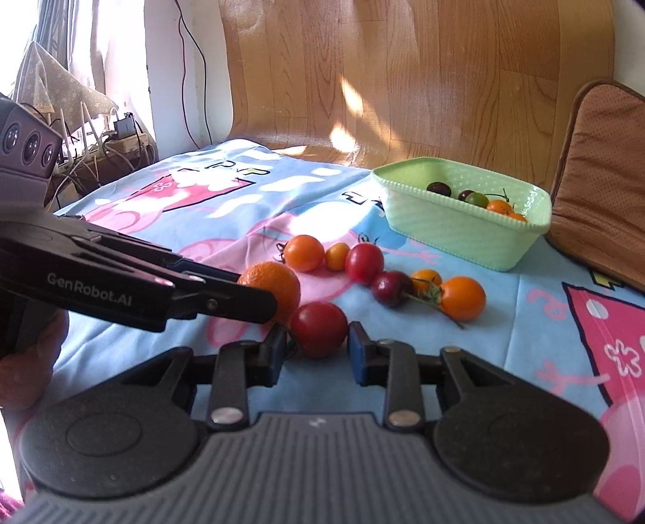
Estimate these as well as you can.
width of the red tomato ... 27 mm
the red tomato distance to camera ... 139 mm
